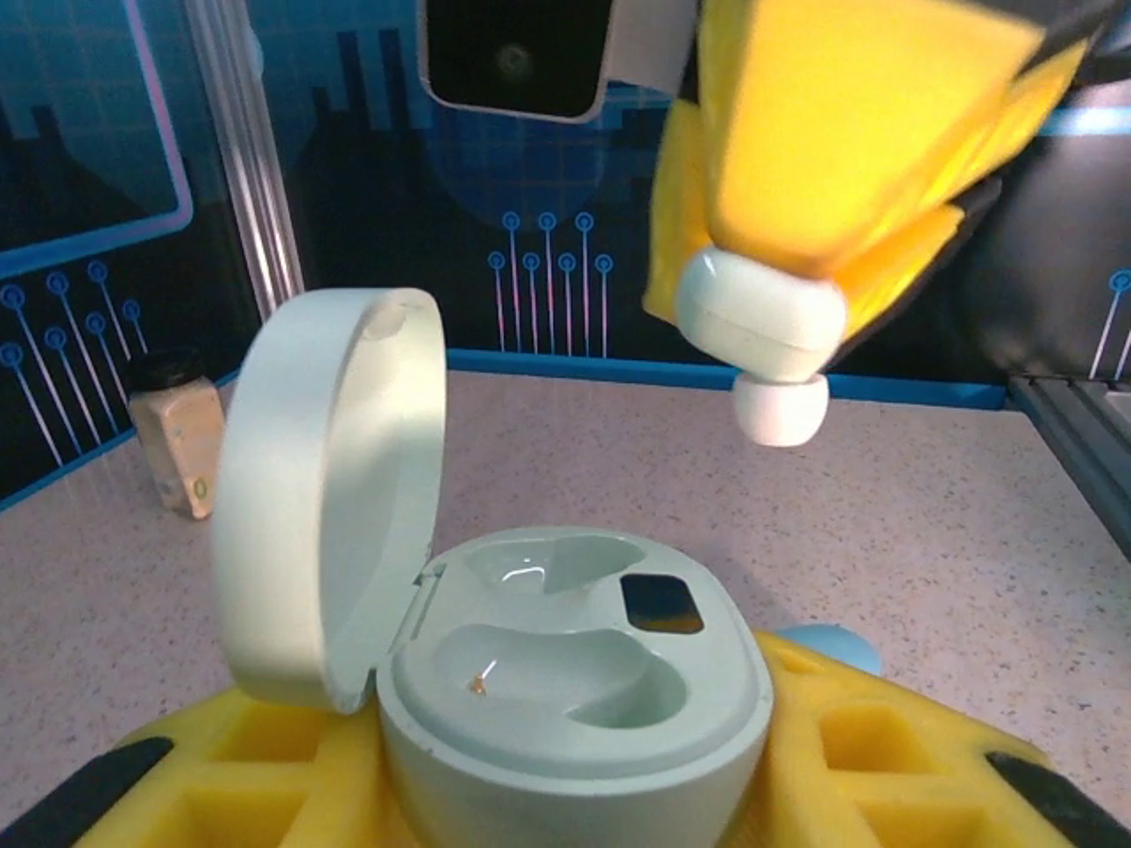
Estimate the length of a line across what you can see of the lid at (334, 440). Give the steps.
Real span ~ 3.6 cm
Edge pixels: (298, 703), (355, 290)
Apparent span = sqrt((355 - 298)**2 + (703 - 290)**2) = 417 px
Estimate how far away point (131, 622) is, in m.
0.366
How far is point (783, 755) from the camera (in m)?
0.059
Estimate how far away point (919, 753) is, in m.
0.062
